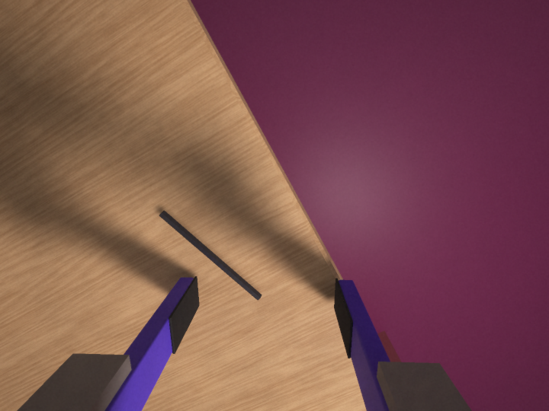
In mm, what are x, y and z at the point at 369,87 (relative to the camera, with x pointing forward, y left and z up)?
(897, -307, 381)

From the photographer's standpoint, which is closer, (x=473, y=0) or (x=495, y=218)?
(x=473, y=0)

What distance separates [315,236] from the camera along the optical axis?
13.9cm

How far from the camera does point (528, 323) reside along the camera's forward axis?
111.7cm

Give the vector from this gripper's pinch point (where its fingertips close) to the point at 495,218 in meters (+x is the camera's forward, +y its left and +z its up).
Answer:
(0.861, -0.804, -0.003)

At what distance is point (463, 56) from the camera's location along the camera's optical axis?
871mm

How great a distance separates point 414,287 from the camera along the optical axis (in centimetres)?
108.1

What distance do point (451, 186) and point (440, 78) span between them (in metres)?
0.366

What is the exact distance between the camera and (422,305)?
1.101 metres

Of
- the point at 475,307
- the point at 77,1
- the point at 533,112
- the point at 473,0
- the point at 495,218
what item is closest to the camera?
the point at 77,1

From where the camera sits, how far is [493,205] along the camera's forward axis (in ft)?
3.257

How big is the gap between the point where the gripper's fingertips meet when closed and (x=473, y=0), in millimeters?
1126

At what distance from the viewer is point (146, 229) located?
0.138 metres

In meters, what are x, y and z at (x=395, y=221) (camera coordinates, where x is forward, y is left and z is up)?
(1.012, -0.440, -0.057)

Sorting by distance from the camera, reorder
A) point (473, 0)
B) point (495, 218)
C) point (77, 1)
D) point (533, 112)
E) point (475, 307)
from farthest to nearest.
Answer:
1. point (475, 307)
2. point (495, 218)
3. point (533, 112)
4. point (473, 0)
5. point (77, 1)

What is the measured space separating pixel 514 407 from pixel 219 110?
1.810 m

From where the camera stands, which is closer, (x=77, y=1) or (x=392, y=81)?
(x=77, y=1)

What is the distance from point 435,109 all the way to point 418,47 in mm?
201

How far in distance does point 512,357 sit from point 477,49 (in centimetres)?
121.4

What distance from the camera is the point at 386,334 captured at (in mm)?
1138

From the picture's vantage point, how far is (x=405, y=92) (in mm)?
900

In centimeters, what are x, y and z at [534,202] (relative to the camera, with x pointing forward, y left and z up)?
(98.8, -92.6, 1.2)

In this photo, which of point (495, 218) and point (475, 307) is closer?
point (495, 218)

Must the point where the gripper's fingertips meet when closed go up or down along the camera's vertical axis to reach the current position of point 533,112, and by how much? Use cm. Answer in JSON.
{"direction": "up", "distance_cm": 35.1}

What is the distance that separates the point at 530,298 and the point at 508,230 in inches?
12.48

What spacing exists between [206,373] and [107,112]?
148 mm

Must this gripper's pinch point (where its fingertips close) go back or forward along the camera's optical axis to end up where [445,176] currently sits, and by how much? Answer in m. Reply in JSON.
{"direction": "forward", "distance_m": 0.824}
